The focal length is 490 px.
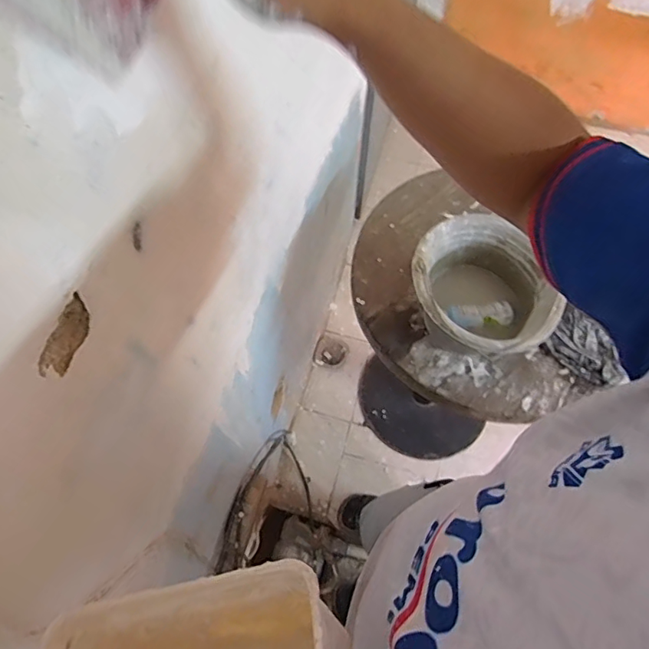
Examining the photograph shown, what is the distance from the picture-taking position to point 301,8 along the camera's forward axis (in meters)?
0.30

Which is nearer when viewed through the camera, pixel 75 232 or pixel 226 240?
pixel 75 232

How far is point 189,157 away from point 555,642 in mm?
459

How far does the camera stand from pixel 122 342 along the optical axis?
0.45m

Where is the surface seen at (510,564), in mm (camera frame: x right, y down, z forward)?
(107, 137, 282)

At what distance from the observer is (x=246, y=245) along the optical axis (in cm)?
72.5

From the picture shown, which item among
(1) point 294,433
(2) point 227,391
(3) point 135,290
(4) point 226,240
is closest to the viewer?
(3) point 135,290

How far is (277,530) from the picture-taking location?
4.873 feet

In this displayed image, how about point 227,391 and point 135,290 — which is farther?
point 227,391

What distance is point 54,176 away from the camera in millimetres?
306

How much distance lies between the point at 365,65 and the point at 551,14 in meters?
2.26

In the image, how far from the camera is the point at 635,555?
217mm

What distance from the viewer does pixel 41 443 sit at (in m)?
0.38

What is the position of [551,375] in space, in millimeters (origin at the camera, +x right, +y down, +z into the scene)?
(424, 95, 919)

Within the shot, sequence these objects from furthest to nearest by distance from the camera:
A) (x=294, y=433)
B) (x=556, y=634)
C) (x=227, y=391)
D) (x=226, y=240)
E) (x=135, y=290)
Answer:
(x=294, y=433), (x=227, y=391), (x=226, y=240), (x=135, y=290), (x=556, y=634)

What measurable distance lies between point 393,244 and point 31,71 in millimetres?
840

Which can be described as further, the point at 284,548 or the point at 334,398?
the point at 334,398

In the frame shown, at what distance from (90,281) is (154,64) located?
17.0 centimetres

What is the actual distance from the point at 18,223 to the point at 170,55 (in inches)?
7.70

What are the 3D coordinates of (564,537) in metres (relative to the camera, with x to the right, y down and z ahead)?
(0.123, 0.109, 0.254)

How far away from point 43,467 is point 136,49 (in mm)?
321

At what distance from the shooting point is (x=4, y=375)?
315 mm

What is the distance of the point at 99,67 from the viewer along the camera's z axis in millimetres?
314
